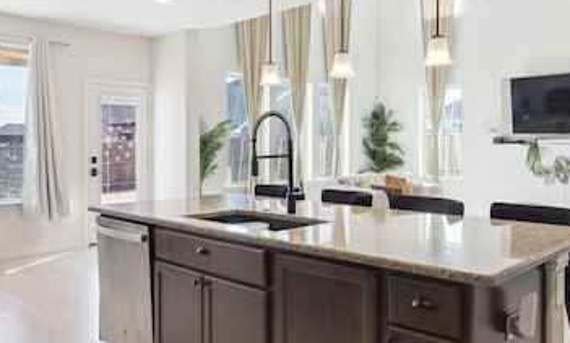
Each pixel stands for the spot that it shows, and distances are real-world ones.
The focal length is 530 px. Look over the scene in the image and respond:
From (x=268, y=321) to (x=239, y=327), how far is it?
19cm

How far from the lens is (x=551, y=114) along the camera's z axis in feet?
24.7

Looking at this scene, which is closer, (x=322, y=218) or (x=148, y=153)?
(x=322, y=218)

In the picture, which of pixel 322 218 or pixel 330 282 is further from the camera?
pixel 322 218

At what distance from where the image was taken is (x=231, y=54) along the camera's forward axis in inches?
294

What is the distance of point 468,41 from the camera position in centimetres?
851

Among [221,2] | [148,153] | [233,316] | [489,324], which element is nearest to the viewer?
[489,324]

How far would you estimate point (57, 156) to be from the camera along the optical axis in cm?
592

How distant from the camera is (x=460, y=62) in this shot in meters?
8.63

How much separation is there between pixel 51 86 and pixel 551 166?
6.69 metres

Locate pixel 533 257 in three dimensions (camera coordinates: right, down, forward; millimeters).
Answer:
(798, 276, 1671)

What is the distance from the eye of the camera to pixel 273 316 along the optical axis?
6.87 feet

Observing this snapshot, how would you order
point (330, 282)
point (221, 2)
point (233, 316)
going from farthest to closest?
1. point (221, 2)
2. point (233, 316)
3. point (330, 282)

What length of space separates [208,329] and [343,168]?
690cm

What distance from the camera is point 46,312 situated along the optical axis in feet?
13.1

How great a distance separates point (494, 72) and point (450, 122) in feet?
3.65

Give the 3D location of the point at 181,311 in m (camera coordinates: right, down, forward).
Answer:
(-0.50, 0.68, 2.60)

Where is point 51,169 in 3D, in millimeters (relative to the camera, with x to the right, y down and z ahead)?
(-2518, -16, 5879)

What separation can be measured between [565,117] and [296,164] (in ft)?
13.3

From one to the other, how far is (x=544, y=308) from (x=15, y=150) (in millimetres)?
5724

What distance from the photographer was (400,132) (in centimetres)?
944

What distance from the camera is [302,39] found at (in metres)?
8.27

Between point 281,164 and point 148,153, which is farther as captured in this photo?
point 281,164
